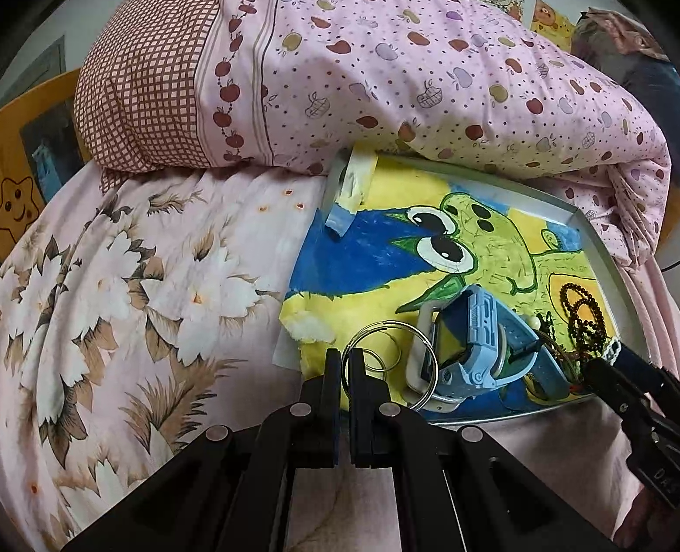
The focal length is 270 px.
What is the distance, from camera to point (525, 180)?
0.27 meters

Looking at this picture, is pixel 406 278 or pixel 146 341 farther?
pixel 406 278

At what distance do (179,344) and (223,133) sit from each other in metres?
0.18

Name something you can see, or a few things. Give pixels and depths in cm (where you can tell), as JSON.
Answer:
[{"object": "thin metal key ring", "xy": [389, 365]}, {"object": "bed", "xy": [121, 278], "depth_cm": 17.1}]

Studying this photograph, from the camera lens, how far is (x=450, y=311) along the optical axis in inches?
5.05

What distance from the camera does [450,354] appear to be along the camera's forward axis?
0.11m

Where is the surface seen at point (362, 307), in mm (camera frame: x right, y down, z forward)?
(15, 22, 181)

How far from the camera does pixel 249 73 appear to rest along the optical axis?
163 millimetres

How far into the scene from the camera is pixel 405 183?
267 mm

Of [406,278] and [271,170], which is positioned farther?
[271,170]

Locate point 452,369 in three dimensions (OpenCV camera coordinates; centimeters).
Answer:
(4.9, 4.0, 10.4)

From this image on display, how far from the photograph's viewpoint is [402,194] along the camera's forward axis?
10.37 inches

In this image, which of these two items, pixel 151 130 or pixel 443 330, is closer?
pixel 443 330

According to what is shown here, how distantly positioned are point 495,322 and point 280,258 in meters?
0.16

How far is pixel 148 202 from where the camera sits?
0.784ft

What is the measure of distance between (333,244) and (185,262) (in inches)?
4.52

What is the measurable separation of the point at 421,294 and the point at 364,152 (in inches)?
5.84

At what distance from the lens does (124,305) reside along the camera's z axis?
155 millimetres
